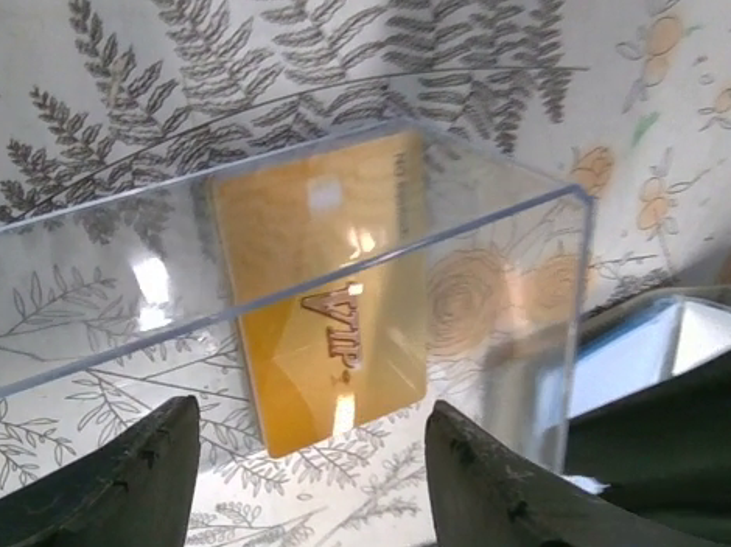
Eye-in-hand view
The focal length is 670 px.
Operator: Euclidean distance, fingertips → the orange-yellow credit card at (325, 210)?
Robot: 0.054 m.
